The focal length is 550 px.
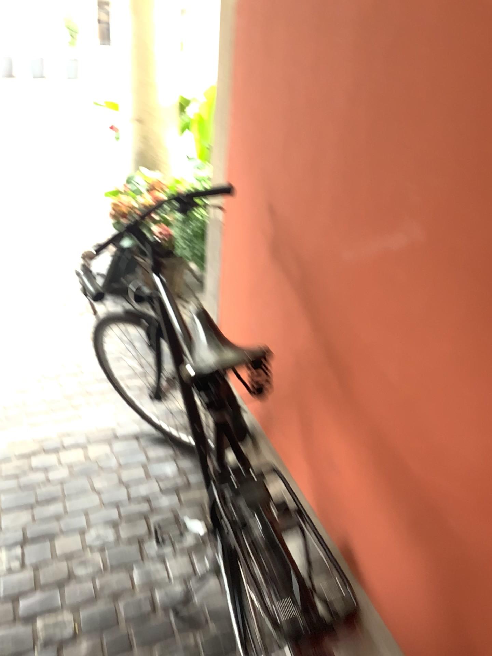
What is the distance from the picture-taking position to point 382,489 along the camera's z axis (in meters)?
1.20

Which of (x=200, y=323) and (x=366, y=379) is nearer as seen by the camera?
(x=200, y=323)

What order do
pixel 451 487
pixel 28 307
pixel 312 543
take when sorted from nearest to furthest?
pixel 312 543
pixel 451 487
pixel 28 307

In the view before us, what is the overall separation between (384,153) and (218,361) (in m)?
0.52

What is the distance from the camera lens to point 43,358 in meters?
2.85

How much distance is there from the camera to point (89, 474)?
2.10 metres

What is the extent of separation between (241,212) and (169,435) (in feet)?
3.27

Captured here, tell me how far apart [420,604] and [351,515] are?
0.91ft

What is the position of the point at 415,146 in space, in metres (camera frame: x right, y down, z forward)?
(0.30, -0.31, 0.97)

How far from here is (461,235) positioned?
0.89 m

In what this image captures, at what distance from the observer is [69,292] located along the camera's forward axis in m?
3.67

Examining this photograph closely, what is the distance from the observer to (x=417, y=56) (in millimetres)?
938

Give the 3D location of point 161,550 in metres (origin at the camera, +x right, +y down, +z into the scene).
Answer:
(-0.27, 0.75, 1.79)

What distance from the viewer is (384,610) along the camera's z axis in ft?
4.05

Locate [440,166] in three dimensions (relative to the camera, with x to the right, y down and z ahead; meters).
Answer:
(0.33, -0.26, 0.92)

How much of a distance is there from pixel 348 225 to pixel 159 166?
270 cm

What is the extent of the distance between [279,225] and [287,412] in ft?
1.83

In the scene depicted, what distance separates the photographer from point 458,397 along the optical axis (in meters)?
0.94

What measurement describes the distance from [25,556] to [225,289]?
1.12m

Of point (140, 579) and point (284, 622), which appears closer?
point (284, 622)

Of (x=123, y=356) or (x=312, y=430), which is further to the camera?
(x=123, y=356)

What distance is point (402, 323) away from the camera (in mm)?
1069

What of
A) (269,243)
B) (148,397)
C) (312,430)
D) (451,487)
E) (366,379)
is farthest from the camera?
(148,397)
